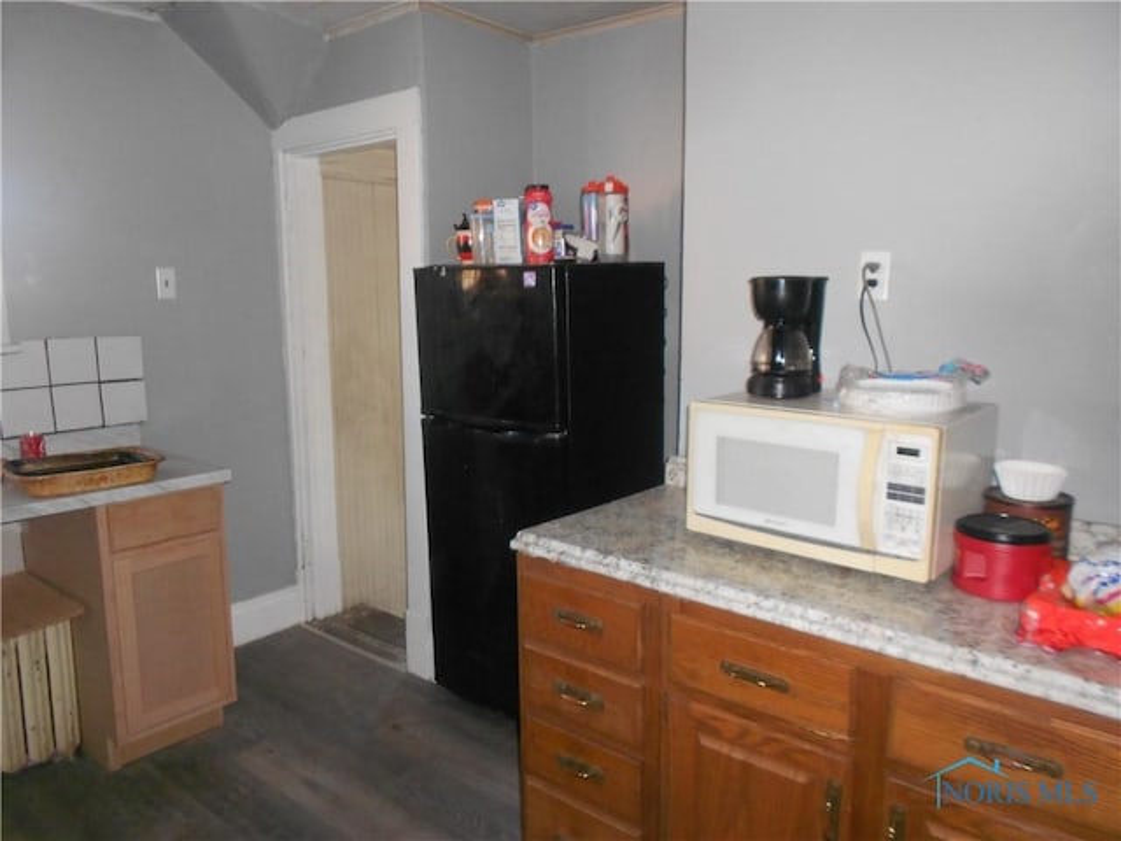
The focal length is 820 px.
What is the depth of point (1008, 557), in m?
1.446
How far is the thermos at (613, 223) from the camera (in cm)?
256.1
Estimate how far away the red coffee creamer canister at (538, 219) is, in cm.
247.1
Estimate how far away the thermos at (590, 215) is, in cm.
258.4
